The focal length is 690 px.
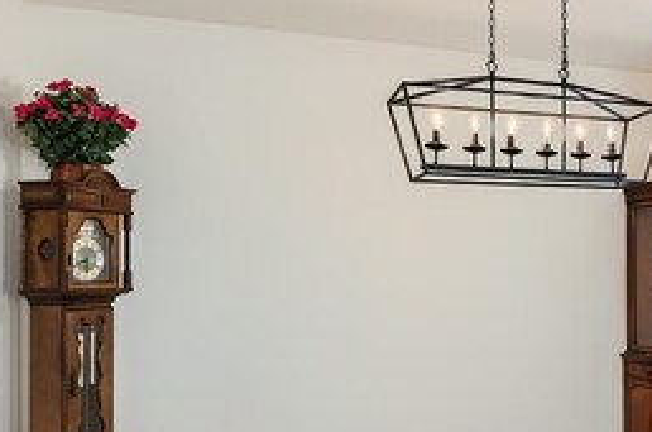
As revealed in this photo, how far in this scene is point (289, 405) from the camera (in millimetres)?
4341

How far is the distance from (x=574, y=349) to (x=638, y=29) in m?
2.20

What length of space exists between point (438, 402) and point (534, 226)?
4.53 ft

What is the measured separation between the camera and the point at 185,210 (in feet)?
14.3

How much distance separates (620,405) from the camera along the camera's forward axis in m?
4.57

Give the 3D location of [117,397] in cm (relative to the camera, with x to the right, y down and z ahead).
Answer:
(-111, 105, 425)

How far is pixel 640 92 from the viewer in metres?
4.74

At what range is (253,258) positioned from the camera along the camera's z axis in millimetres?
4370

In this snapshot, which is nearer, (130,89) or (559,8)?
(559,8)

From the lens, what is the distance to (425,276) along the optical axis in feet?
14.7

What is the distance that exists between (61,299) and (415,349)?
1.99 metres

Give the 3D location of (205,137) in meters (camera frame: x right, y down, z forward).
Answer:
(-0.64, -0.44, 4.40)

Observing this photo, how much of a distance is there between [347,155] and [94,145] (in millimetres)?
1406

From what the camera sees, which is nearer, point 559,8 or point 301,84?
point 559,8

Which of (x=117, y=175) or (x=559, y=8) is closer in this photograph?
(x=559, y=8)

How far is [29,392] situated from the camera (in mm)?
3845

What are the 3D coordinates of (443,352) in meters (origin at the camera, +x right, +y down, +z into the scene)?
(0.79, 0.91, 4.47)

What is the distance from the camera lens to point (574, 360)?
15.0 feet

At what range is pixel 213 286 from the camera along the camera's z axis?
171 inches

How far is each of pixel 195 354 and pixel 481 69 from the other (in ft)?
8.38

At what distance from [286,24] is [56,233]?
5.63 ft
